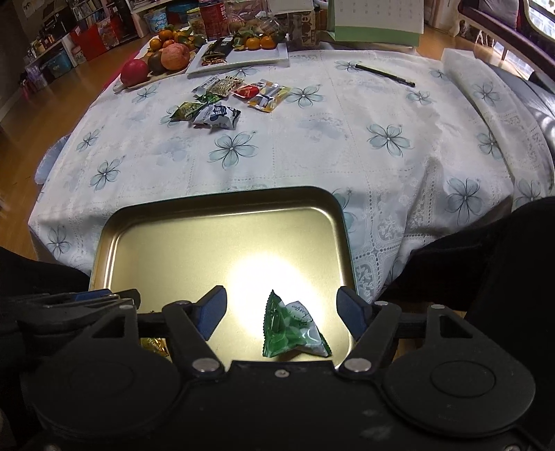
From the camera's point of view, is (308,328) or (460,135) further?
(460,135)

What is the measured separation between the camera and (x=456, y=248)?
0.801ft

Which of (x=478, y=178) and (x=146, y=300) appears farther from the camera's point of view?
(x=478, y=178)

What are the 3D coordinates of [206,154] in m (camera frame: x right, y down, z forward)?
(-0.123, -0.117, 0.388)

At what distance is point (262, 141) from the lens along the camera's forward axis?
39.2cm

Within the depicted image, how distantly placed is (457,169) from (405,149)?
0.310 ft

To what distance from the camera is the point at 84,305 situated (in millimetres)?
107

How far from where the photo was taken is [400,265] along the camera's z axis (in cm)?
34.1

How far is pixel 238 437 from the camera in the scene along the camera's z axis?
3.5 cm

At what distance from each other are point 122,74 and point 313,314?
2.396 ft

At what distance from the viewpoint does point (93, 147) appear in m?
0.442

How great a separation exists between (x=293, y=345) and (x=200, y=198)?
0.201m

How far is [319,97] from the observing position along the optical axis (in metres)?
0.447

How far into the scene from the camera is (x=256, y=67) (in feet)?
1.700

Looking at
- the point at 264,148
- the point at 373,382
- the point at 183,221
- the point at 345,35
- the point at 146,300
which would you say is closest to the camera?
the point at 373,382

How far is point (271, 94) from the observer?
436 millimetres

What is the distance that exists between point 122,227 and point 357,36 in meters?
0.678

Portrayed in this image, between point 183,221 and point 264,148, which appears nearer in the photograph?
point 183,221

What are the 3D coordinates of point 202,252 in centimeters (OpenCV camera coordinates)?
(-9.9, 2.8, 30.0)

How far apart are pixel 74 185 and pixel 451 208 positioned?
677 millimetres

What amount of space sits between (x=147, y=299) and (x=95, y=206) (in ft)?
0.712

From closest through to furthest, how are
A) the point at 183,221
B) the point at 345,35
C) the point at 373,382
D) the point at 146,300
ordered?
1. the point at 373,382
2. the point at 146,300
3. the point at 183,221
4. the point at 345,35

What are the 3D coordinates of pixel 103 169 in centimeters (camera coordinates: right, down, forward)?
(-34.7, -11.4, 40.2)
